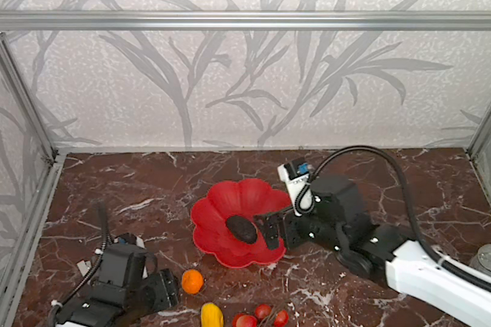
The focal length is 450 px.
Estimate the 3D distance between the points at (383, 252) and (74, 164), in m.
0.908
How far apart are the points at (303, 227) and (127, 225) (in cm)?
51.3
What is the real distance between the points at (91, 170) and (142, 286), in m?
0.547
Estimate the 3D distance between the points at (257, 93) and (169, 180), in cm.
32.2
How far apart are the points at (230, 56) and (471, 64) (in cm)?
58.3
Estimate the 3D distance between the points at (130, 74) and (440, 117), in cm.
82.5
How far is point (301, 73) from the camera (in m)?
1.099
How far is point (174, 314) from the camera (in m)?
0.934
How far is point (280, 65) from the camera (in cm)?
108.0
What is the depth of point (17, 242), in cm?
111.0
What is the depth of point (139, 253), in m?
0.675
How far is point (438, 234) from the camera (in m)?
1.069
